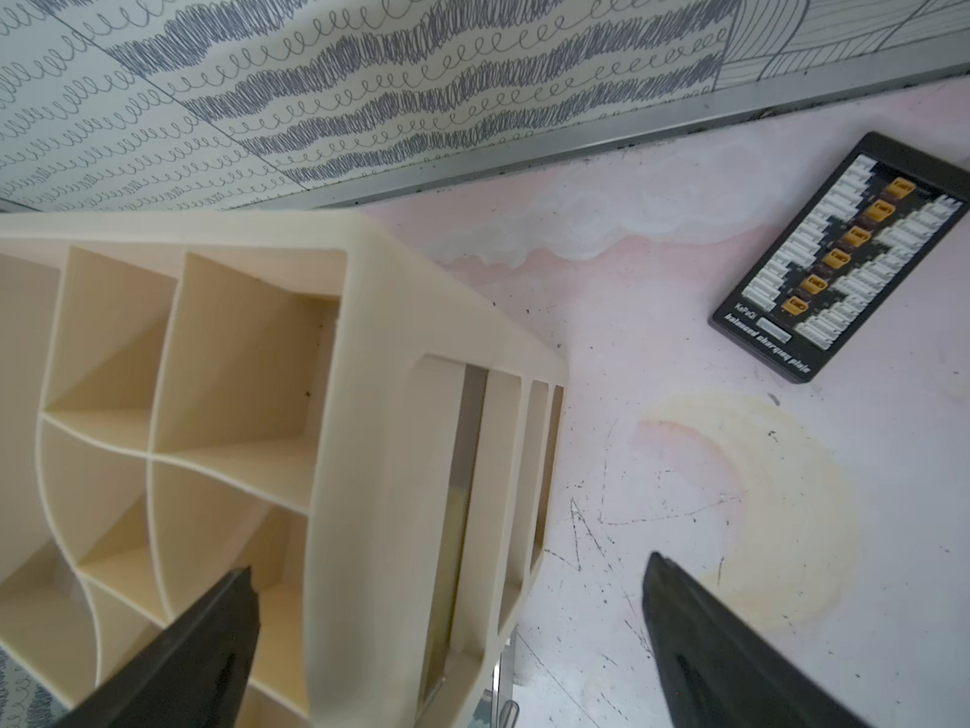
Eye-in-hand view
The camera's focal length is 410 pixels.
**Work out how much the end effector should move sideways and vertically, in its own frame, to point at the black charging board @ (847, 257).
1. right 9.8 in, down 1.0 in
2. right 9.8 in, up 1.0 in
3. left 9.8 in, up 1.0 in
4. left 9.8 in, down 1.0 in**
2.

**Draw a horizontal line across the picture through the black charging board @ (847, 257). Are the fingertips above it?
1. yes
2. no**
2.

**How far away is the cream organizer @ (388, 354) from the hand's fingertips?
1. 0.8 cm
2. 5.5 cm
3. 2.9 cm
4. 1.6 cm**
2.

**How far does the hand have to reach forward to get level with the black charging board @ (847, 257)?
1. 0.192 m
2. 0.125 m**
1.

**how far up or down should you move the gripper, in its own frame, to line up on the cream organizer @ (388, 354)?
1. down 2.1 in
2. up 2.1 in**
2.

